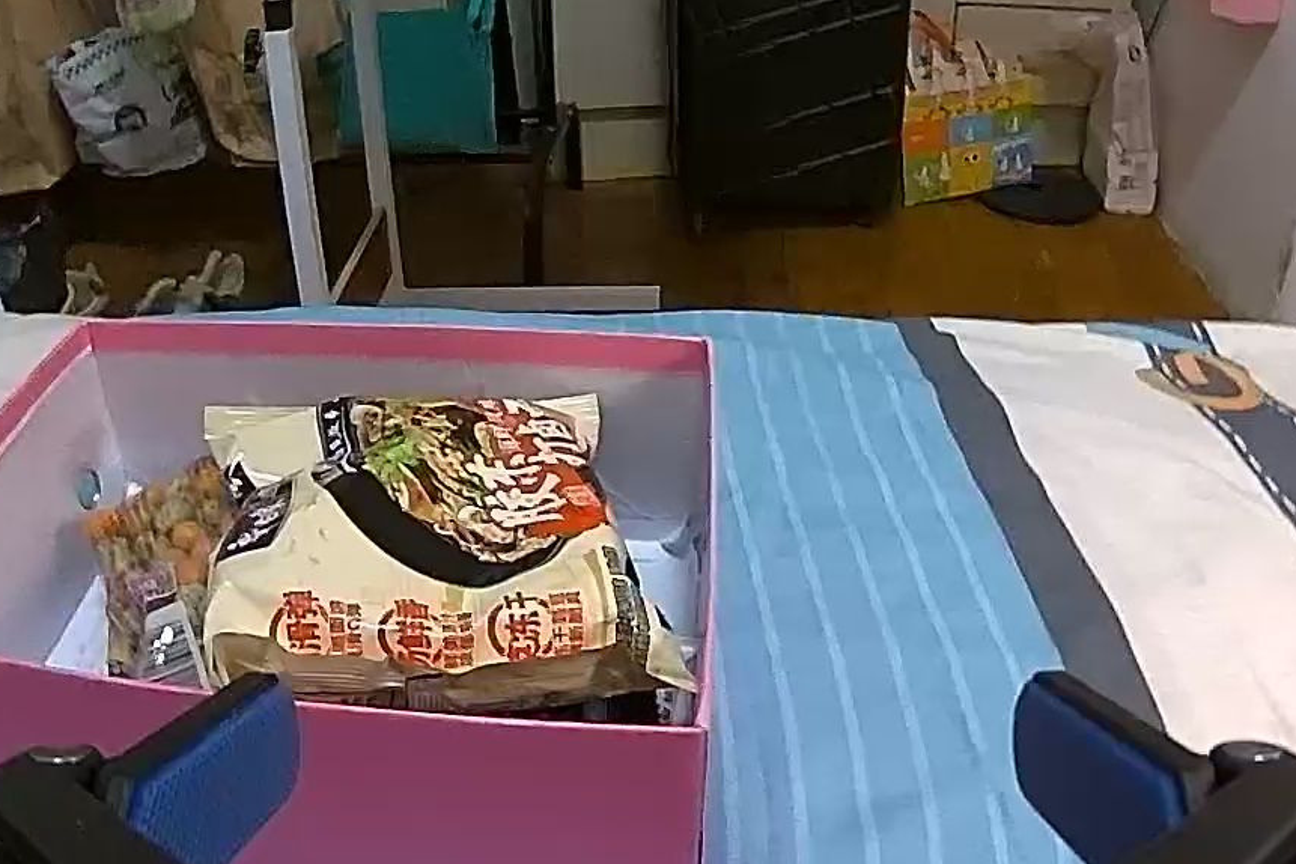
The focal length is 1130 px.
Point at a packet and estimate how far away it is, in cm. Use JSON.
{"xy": [416, 554], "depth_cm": 33.3}
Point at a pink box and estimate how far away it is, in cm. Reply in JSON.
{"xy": [566, 825], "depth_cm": 30.7}
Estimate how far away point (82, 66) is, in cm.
146.3
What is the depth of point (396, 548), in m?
0.334
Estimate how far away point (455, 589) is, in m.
0.328
